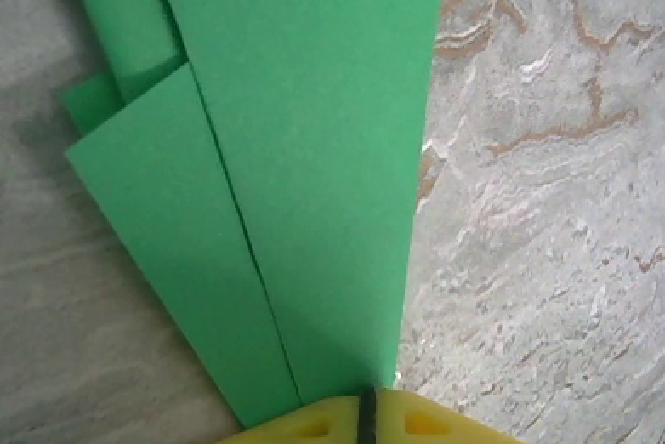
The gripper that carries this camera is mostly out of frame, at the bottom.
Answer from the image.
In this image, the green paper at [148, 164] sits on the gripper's left.
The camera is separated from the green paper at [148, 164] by 6.4 cm.
